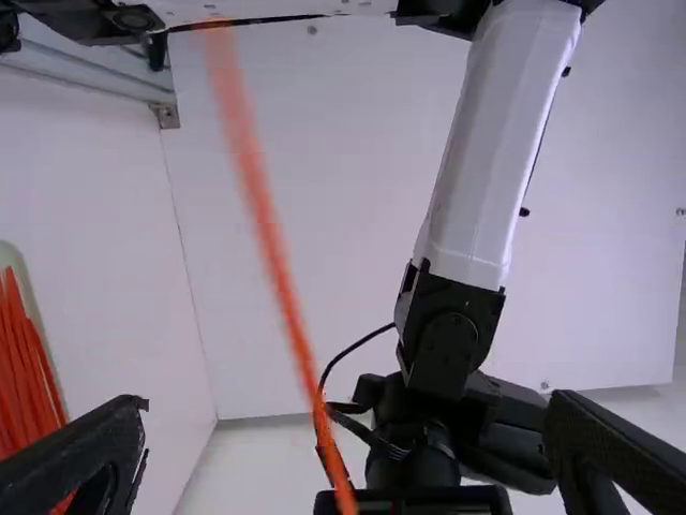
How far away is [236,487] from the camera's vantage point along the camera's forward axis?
2.500 feet

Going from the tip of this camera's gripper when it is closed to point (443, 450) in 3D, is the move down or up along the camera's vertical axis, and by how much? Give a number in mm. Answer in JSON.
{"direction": "down", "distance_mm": 78}

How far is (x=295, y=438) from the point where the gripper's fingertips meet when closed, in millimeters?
863

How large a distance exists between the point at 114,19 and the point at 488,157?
0.861ft

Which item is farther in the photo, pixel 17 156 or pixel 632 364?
pixel 632 364

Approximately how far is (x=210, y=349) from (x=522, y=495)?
0.64m

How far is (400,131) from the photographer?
30.03 inches

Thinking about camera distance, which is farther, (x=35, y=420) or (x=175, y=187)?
(x=175, y=187)

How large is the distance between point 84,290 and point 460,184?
1.555 feet

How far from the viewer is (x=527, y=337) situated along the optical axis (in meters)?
0.86

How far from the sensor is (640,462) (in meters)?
0.07

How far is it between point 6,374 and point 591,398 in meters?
1.00

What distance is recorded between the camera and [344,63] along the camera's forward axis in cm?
73.6

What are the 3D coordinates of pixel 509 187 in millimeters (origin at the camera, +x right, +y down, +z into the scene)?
(103, -47, 260)

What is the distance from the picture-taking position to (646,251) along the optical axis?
32.02 inches

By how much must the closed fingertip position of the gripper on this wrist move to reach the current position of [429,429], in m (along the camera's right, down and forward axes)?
(0.052, 0.068, 0.164)

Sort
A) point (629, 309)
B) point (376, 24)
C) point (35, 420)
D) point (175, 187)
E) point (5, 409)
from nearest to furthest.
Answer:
point (5, 409)
point (35, 420)
point (376, 24)
point (175, 187)
point (629, 309)

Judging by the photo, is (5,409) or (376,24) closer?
(5,409)

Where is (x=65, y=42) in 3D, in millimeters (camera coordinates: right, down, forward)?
(-311, -245, 464)

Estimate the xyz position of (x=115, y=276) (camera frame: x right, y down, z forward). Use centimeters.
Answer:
(-32.0, 1.9, 58.3)

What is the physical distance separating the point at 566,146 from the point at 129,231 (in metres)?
0.76

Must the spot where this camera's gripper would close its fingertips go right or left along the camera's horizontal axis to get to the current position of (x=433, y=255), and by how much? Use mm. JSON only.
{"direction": "right", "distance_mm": 56}

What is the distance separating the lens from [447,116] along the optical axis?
2.480 ft

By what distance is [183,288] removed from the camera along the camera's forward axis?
2.655 feet

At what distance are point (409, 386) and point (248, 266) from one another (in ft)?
2.00

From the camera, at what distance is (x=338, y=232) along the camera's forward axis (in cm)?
80.8

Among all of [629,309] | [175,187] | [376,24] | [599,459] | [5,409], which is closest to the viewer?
[599,459]
